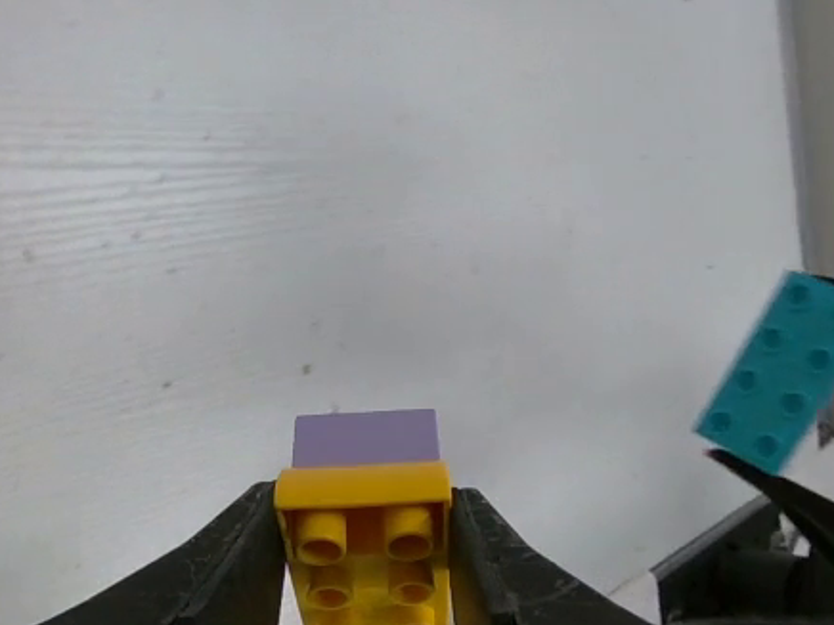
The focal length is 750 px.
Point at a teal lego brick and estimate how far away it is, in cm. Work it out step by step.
Location: (806, 341)
Opposite edges: (747, 343), (832, 394)
Span in pixels = √((832 - 747)² + (394 - 343)²) = 99 px
Physical span ≈ 3.1 cm
Distance = focal length × physical span / span in pixels = 750 × 3.1 / 99 = 23.5 cm
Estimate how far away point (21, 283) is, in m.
0.28
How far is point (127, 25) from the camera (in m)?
0.30
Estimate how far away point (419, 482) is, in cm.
13.5
